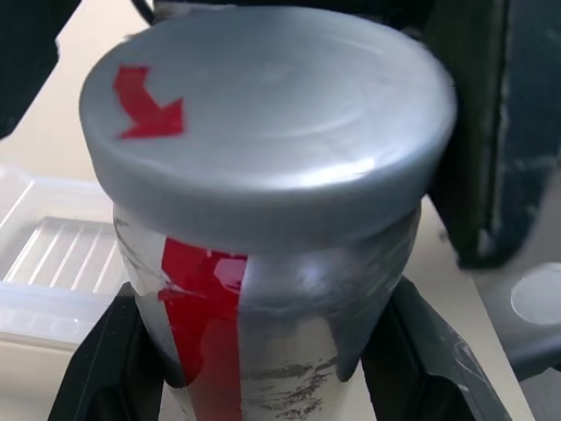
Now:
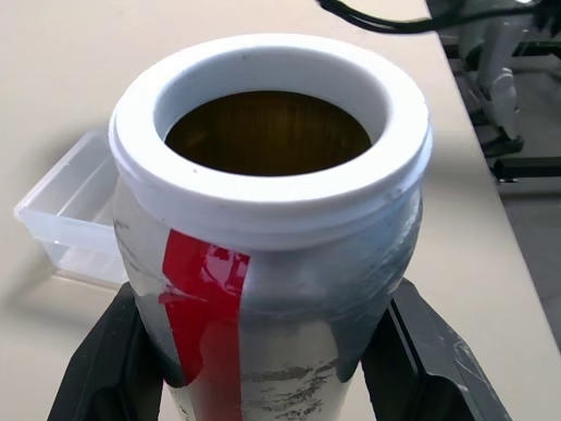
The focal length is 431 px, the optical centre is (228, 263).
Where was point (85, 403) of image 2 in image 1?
on the gripper
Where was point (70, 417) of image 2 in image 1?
on the gripper
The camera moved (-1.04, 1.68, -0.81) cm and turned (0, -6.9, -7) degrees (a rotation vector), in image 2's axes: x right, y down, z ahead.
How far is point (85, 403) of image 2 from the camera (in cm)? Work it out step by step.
Match in image 1: it moves with the camera, so can't triangulate
Depth by eye ≈ 8.1 cm
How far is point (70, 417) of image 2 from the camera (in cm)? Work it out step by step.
Match in image 1: it moves with the camera, so can't triangulate
Depth by eye ≈ 7.9 cm
